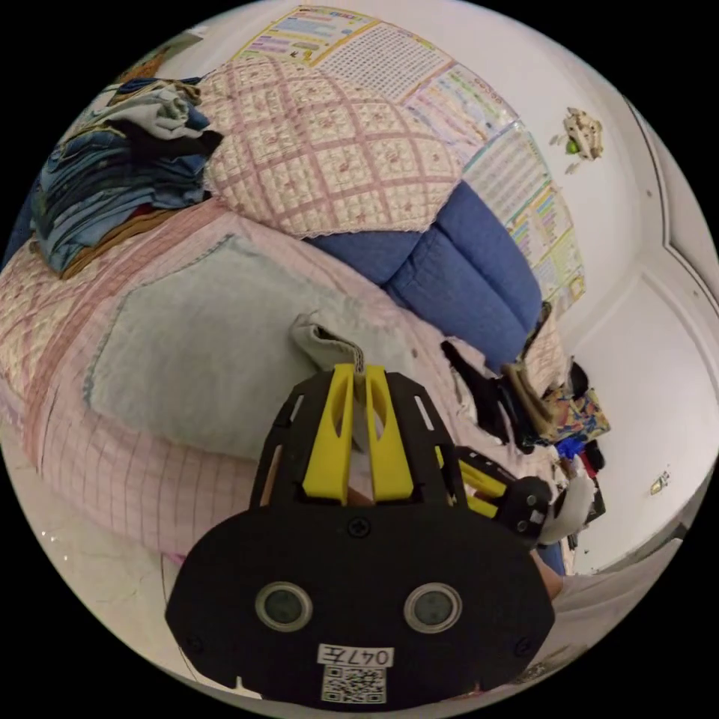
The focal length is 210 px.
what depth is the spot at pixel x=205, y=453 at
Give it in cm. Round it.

Looks like 24cm.

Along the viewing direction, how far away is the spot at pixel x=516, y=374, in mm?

Its depth is about 1317mm.

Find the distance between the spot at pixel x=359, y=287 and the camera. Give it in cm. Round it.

About 90cm.

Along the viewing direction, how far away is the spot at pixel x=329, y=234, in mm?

Estimated at 808mm.

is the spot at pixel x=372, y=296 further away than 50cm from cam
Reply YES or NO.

YES.

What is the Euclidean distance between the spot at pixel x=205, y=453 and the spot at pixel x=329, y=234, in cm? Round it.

I get 91cm.

